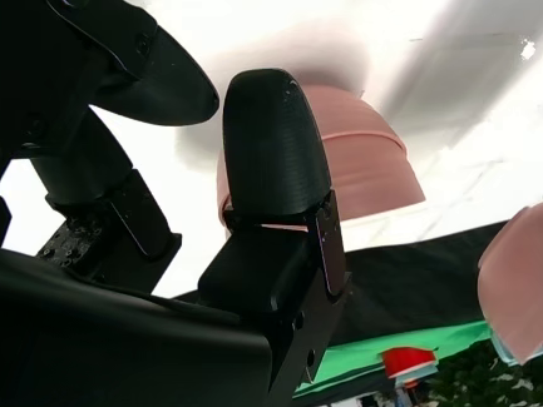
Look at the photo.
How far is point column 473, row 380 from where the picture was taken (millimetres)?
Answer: 3408
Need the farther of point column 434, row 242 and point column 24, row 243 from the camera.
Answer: point column 434, row 242
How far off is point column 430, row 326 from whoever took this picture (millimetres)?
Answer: 879
